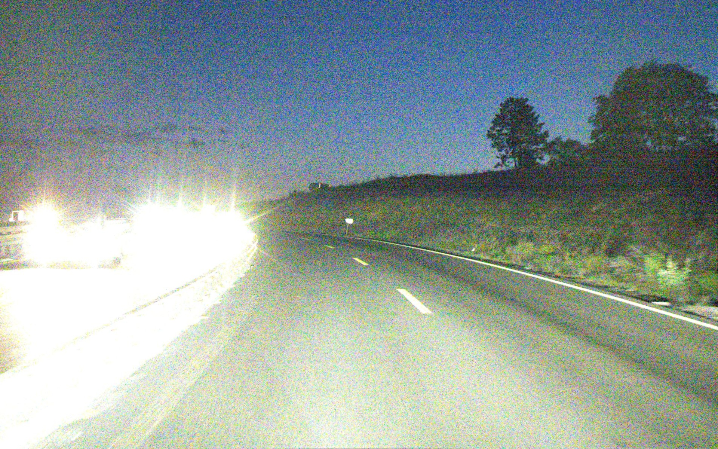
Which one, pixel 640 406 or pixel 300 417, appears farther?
pixel 640 406

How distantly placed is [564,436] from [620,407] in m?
1.81

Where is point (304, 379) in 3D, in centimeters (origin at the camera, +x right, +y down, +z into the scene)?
(-48, 147, 1186)

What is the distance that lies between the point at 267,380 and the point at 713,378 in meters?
4.37

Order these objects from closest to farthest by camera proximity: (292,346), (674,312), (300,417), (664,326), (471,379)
(300,417) < (471,379) < (292,346) < (664,326) < (674,312)

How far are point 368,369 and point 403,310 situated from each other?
8136mm

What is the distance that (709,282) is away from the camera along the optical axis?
2769cm

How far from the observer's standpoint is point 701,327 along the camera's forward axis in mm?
18388

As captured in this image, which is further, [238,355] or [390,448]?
[238,355]

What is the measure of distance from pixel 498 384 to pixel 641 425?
7.81 ft

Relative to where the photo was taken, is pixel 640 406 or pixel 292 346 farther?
pixel 292 346

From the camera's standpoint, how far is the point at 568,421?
31.9 feet

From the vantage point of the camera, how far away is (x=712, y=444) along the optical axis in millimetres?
8745

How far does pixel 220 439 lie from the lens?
8.68m

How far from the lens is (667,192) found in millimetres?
58214

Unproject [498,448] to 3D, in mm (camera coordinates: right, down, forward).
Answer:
(941, 1503, 8501)

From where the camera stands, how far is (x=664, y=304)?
2406cm

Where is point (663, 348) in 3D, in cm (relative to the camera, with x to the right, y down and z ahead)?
(367, 153, 1533)

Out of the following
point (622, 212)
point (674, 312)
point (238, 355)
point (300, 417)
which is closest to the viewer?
point (300, 417)

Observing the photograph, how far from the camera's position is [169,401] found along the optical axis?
34.3 ft

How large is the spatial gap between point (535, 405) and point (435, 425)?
4.73 feet

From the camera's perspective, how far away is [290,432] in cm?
901

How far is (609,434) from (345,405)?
7.35 ft
